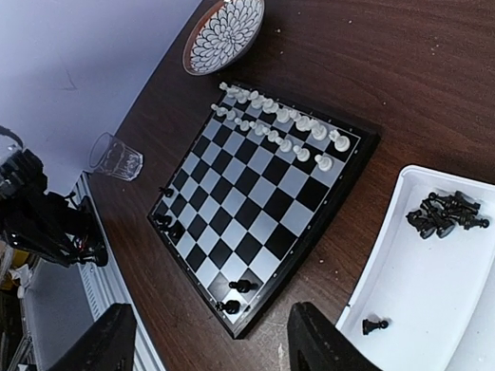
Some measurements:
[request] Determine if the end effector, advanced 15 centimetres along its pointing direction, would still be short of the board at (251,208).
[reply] yep
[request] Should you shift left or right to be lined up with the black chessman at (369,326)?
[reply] right
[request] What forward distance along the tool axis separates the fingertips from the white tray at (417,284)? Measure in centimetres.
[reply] 10.0 centimetres
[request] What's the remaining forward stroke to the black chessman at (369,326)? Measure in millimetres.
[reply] 92 millimetres
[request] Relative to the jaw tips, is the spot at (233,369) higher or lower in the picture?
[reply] lower
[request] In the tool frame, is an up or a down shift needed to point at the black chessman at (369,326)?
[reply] down
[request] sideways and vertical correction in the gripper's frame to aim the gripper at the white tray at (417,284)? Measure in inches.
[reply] 7.4 inches to the right, 4.6 inches down
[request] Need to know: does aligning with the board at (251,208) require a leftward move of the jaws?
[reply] nope
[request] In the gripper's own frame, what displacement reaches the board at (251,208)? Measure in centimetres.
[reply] 5.3 centimetres to the right, 13.7 centimetres down, 26.8 centimetres forward
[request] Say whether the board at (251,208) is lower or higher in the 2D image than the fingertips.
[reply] higher
